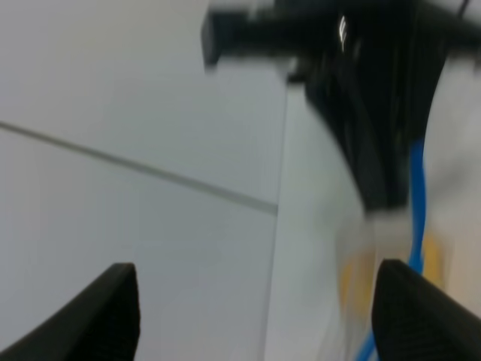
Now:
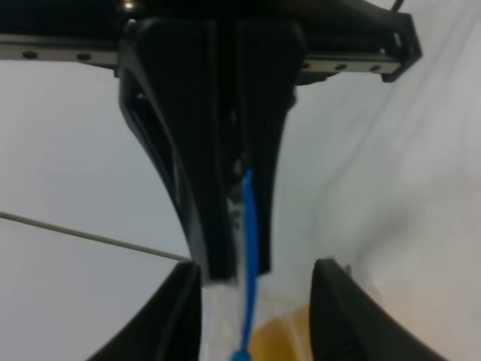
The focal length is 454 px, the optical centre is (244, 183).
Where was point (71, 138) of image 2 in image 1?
[155, 88]
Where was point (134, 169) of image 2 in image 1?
[208, 118]
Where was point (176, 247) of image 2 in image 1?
[242, 185]
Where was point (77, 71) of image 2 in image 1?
[158, 28]
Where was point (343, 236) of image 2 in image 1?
hidden
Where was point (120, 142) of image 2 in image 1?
[196, 93]
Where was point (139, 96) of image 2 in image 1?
[324, 81]
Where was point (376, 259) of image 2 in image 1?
[435, 198]
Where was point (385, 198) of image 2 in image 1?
[444, 151]
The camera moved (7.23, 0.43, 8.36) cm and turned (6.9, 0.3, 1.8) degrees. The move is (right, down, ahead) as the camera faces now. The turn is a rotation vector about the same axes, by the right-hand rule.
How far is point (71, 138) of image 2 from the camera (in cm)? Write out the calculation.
Same point in image 1: (155, 88)
Lens distortion: small
Without the rotation = (155, 88) rotated by (-6.9, -0.3, -1.8) degrees = (152, 147)
Parallax in x = 152 - 71 = 81 px
Pixels from centre = 152 - 244 = -92 px
Depth = (focal length * move right - pixels from centre * move ahead) / parallax = (454 * 7.23 - (-92) * 8.36) / 81 = (3282.42 - (-769.12)) / 81 = 4051.54 / 81 = 50.0 cm
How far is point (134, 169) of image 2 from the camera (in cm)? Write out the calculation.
Same point in image 1: (208, 118)
Lens distortion: small
Without the rotation = (208, 118) rotated by (-6.9, -0.3, -1.8) degrees = (205, 174)
Parallax in x = 205 - 134 = 71 px
Pixels from centre = 205 - 244 = -39 px
Depth = (focal length * move right - pixels from centre * move ahead) / parallax = (454 * 7.23 - (-39) * 8.36) / 71 = (3282.42 - (-326.04)) / 71 = 3608.46 / 71 = 50.8 cm
